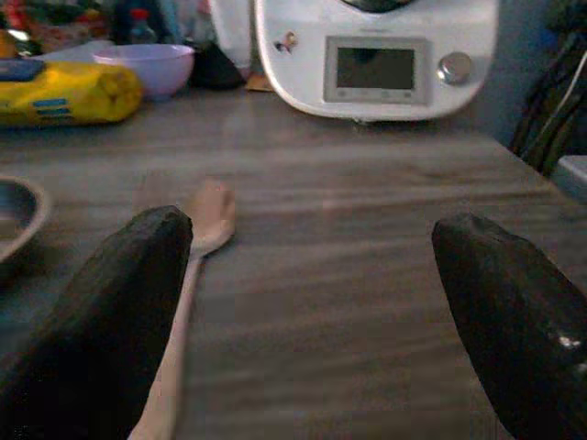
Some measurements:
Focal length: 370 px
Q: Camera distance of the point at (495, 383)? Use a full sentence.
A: The z-distance from the camera to the point at (495, 383) is 0.072 m.
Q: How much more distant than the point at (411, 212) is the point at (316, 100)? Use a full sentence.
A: The distance from the camera to the point at (316, 100) exceeds that to the point at (411, 212) by 0.143 m.
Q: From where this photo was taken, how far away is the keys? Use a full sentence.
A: I can't spot any keys.
